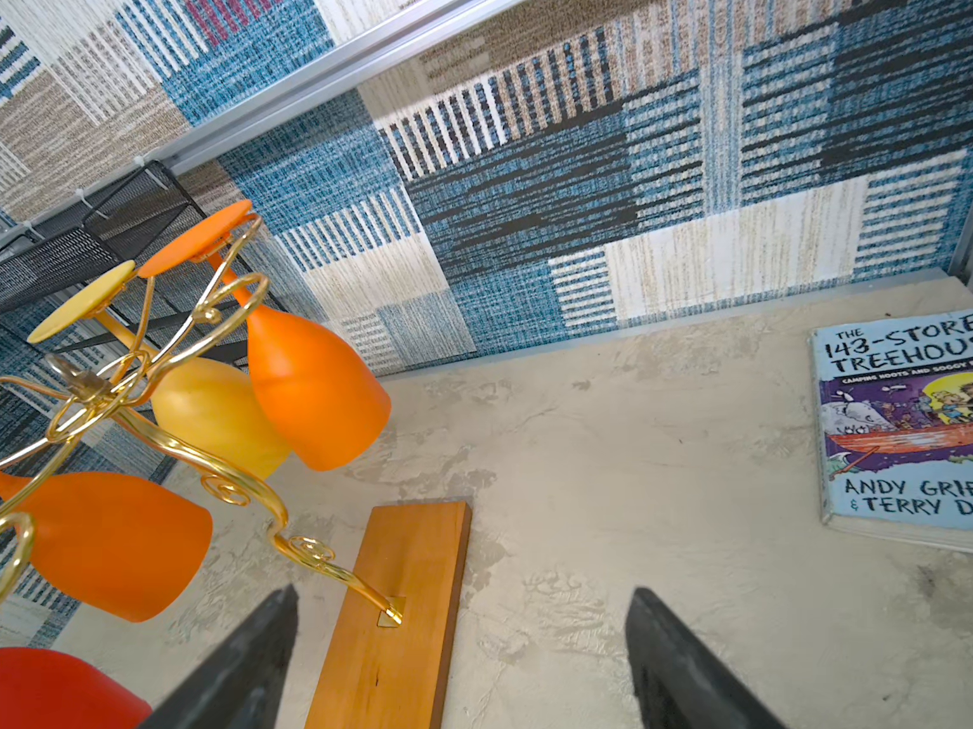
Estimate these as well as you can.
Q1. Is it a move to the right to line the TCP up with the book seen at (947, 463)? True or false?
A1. True

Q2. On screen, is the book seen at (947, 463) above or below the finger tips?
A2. Above

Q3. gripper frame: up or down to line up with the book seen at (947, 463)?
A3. Down

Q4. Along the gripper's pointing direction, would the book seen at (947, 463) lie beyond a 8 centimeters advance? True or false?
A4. True

